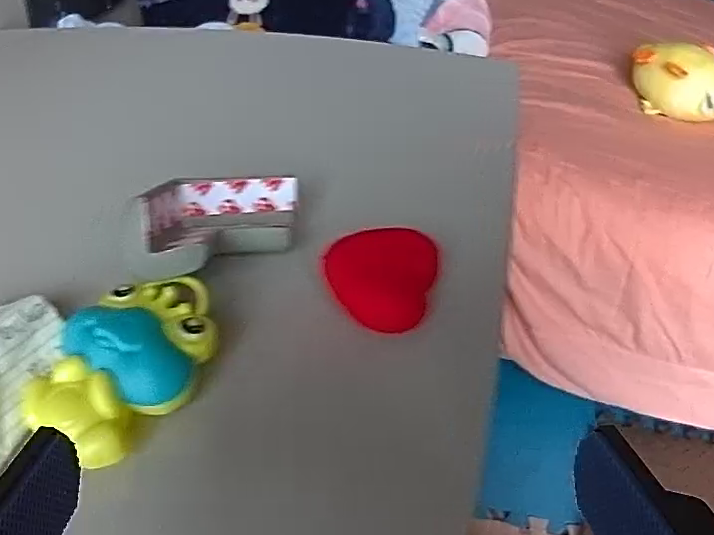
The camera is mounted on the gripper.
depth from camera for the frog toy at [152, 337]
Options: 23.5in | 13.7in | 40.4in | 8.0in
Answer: 8.0in
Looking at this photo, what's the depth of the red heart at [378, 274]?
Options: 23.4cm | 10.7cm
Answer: 23.4cm
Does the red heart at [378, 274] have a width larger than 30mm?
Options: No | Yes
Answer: Yes
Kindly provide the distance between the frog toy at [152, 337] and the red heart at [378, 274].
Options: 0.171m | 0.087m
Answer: 0.087m
